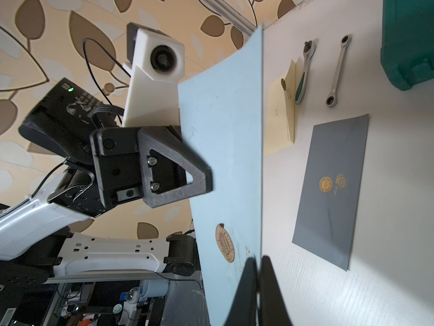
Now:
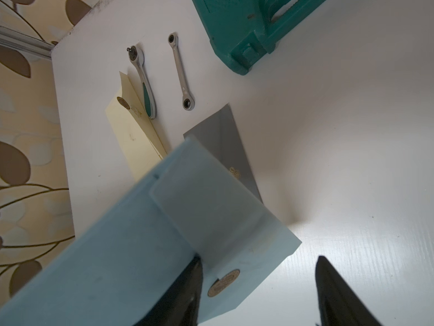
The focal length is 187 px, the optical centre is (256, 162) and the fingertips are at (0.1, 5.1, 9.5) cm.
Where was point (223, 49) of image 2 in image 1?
[392, 59]
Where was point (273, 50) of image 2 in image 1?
out of view
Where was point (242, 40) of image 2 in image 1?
[419, 54]
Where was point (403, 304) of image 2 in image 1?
out of view
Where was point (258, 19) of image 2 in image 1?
out of view
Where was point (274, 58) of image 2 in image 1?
out of view
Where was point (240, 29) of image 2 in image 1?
[423, 41]
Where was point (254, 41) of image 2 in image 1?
out of view
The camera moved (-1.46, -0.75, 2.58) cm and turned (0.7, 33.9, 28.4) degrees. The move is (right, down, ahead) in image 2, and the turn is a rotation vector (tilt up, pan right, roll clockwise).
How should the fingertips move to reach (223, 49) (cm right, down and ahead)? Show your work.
Same point in image 1: (392, 59)
Lens distortion: small
Without the rotation = (392, 59) rotated by (-0.7, -33.9, -28.4) degrees = (214, 55)
Disparity in x = 214 − 223 = -9 px, too small to triangulate
Estimated depth ≈ 24.9 cm
Right of the camera ≈ -4.3 cm
Down from the camera ≈ -14.1 cm
From the fingertips = (right, down, depth) − fingertips = (-4.3, -14.1, 24.9) − (0.1, 5.1, 9.5) = (-4.4, -19.2, 15.4) cm
Would the fingertips close on that exact spot? no
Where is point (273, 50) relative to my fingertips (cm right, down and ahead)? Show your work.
Same point in image 1: out of view, so can't triangulate
Estimated depth ≈ 27.0 cm
Right of the camera ≈ 2.4 cm
Down from the camera ≈ -15.0 cm
From the fingertips = (right, down, depth) − fingertips = (2.4, -15.0, 27.0) − (0.1, 5.1, 9.5) = (2.3, -20.1, 17.5) cm
Would the fingertips close on that exact spot? no
